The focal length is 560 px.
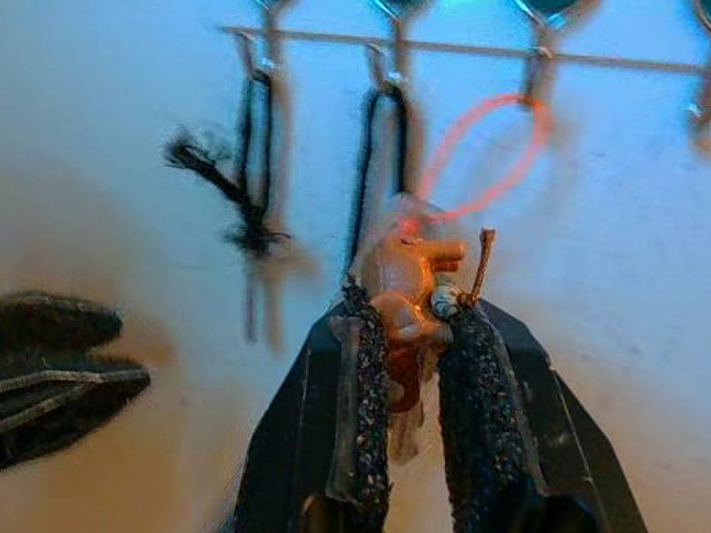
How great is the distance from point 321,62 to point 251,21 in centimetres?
2.6

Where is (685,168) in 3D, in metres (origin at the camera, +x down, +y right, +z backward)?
(-0.023, 0.076, -0.128)

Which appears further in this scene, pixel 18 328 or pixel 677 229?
pixel 18 328

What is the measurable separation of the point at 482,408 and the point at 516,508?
13 mm

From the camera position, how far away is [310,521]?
2.59 inches

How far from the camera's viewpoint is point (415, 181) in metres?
0.15

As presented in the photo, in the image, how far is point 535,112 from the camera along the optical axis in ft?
0.46

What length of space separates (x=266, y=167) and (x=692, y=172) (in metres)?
0.11

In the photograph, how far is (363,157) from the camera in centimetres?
15.9

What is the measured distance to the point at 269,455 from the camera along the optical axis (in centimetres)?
7.3

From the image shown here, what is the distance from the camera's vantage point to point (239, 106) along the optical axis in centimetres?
16.8

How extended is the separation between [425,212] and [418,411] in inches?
1.71

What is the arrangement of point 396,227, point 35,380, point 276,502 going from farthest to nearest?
point 35,380
point 396,227
point 276,502

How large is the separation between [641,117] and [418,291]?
7.4cm

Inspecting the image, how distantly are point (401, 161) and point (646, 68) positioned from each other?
63 millimetres

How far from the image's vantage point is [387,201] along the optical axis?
0.516 feet

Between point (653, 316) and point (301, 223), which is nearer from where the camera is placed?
point (653, 316)

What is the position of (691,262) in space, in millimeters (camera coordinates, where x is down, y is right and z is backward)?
(-1, 78, -129)

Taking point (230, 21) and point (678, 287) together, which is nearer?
point (678, 287)

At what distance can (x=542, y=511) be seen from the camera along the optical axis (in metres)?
0.07

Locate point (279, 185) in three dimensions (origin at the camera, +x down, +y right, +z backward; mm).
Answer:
(-25, -23, -168)

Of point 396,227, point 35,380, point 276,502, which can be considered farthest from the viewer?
point 35,380

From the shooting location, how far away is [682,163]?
0.13 m
